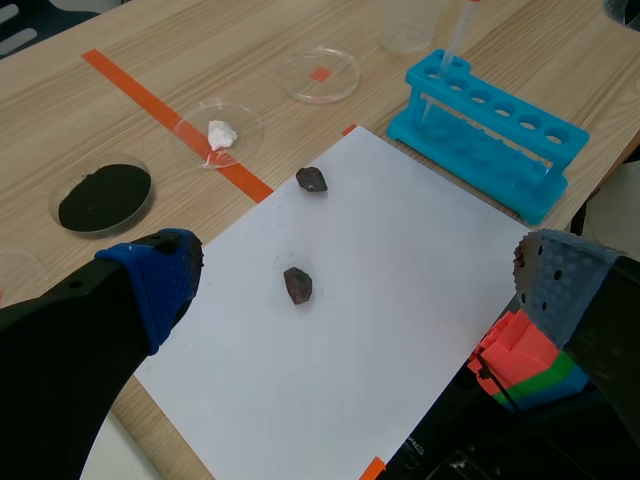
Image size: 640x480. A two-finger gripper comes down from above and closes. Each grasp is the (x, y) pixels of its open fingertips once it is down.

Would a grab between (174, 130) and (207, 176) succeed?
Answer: No

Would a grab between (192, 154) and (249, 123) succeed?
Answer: Yes

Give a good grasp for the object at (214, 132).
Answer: [[200, 141], [247, 133]]

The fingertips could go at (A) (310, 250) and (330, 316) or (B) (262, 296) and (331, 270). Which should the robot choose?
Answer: B

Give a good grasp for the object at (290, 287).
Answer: [[273, 294], [325, 280]]

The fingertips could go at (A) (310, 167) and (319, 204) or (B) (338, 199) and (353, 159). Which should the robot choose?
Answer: A

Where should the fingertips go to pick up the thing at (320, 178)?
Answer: [[297, 198], [325, 172]]

